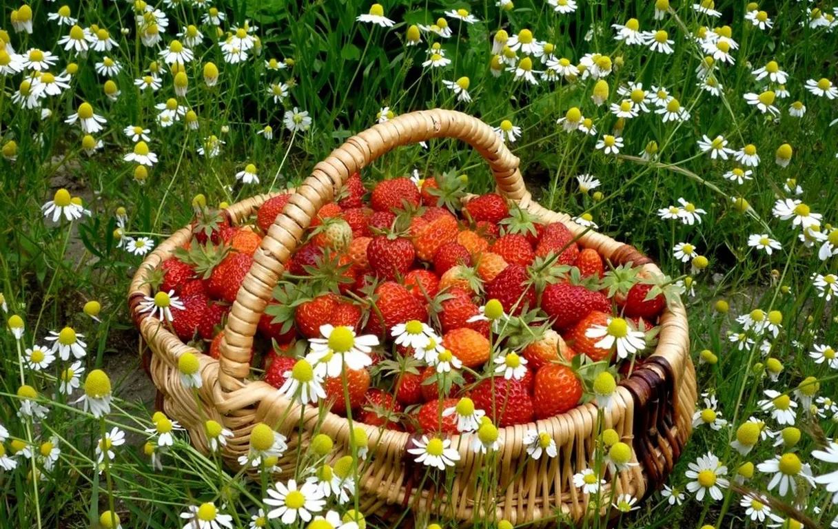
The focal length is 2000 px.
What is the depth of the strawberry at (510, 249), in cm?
109.5
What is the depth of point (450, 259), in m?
1.085
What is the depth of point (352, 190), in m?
1.155
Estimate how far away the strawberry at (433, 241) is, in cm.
109.7
